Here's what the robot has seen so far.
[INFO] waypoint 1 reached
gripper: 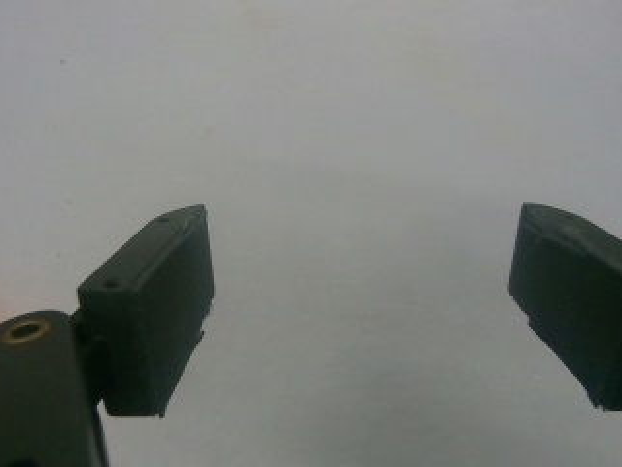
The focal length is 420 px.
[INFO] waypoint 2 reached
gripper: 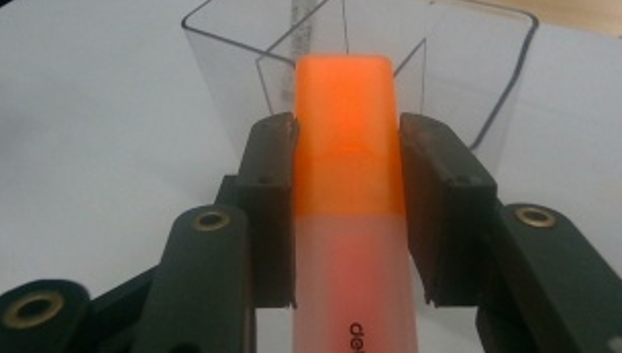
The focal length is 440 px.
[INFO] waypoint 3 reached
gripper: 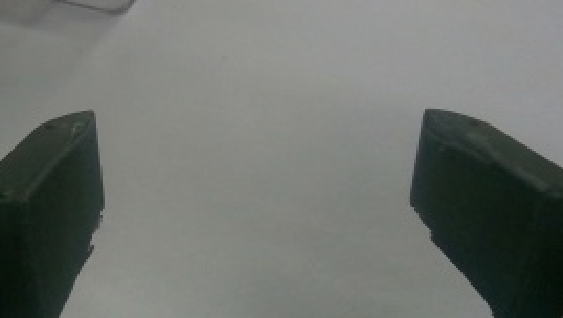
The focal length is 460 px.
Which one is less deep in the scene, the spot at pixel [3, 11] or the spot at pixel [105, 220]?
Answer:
The spot at pixel [105, 220].
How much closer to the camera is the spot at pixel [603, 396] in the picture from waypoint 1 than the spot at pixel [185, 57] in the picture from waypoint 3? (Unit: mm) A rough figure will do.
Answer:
138mm.
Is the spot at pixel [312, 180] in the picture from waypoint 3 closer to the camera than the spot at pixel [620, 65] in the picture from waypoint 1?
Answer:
Yes.
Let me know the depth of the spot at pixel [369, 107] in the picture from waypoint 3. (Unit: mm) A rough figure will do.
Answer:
Approximately 194mm.
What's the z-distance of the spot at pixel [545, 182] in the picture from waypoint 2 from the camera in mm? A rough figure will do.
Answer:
Approximately 228mm.
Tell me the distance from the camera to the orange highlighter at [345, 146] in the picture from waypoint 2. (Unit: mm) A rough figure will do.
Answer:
Approximately 98mm.
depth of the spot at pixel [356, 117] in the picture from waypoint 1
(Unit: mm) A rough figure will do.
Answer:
Approximately 205mm.
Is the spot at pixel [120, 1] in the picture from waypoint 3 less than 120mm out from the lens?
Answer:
No.
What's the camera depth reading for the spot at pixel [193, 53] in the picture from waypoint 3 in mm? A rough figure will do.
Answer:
Approximately 211mm.
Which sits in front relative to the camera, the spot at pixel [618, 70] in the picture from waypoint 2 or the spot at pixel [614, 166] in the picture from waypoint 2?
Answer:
The spot at pixel [614, 166] in the picture from waypoint 2.
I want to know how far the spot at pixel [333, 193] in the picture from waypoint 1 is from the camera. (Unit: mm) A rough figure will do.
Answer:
Approximately 181mm.
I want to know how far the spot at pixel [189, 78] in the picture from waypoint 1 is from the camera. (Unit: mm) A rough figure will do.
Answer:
Approximately 222mm.
